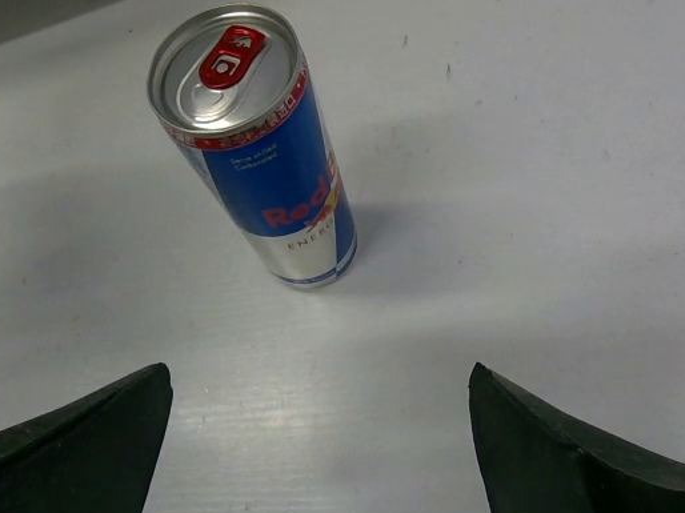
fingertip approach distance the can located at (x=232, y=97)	0.075 metres
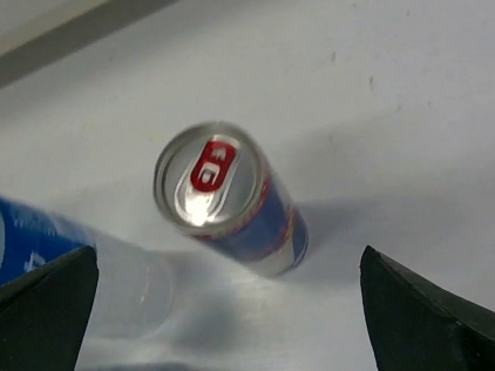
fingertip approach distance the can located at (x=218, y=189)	0.050 metres
